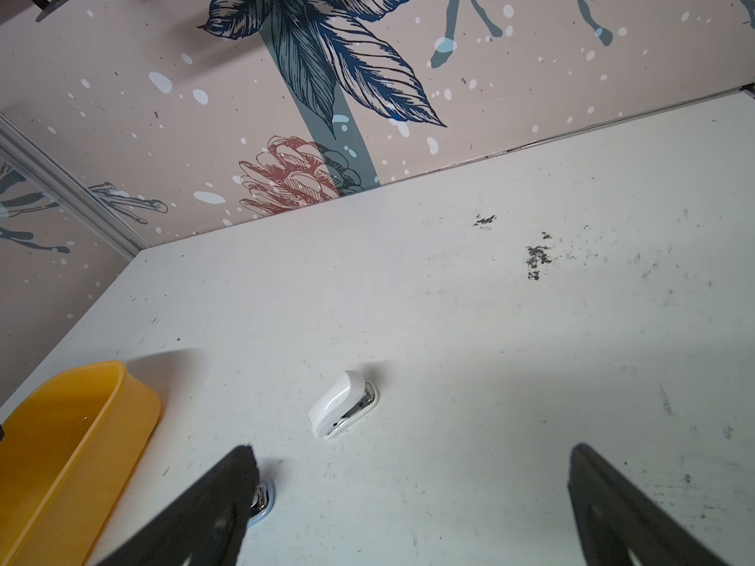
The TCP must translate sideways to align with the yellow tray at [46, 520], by 30.7cm to the left.
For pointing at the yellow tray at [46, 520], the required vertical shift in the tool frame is down.
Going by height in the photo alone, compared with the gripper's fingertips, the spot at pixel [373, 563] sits lower.
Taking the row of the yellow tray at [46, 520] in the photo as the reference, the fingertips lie above it.
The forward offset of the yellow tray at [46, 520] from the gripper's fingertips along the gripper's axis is 9.5cm.
